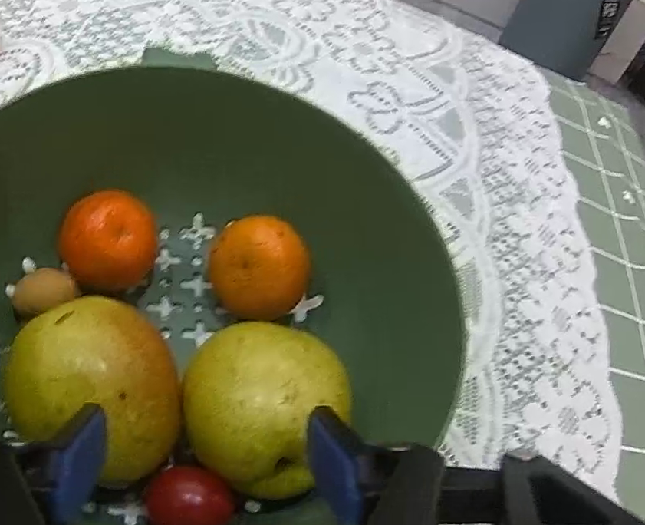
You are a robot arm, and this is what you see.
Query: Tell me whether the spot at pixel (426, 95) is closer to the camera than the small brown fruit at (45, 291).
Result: no
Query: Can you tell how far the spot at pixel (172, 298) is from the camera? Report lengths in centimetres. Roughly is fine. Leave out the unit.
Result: 26
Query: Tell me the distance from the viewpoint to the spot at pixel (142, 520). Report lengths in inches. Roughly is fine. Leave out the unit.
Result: 7
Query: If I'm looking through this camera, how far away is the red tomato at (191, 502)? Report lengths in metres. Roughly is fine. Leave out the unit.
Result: 0.17
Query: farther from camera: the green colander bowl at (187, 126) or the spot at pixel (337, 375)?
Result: green colander bowl at (187, 126)
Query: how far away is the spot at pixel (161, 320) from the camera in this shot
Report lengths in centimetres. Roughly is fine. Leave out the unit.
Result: 25
